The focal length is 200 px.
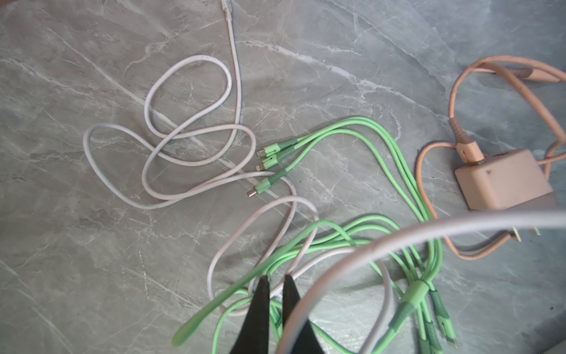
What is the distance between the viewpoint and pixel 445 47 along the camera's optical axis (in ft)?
0.609

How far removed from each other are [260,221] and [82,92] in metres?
0.225

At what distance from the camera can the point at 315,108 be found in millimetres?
188

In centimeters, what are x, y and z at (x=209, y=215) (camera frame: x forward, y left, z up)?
(18.4, 6.2, -3.7)

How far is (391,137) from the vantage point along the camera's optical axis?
17.6cm

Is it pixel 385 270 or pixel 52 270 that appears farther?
pixel 52 270

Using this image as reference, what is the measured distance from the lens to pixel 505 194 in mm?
142

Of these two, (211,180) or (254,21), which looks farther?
(254,21)

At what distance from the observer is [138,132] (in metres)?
0.198

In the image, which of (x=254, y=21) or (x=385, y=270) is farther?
(x=254, y=21)

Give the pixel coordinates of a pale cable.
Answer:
(189, 134)

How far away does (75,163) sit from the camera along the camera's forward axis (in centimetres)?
19.9

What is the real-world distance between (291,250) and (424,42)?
0.220 m

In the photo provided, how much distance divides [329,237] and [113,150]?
8.73 inches

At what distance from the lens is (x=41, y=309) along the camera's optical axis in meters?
0.186

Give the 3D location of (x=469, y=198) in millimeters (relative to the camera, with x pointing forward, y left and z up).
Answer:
(161, -157, -19)

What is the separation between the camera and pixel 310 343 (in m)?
0.061

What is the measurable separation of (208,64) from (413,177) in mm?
218
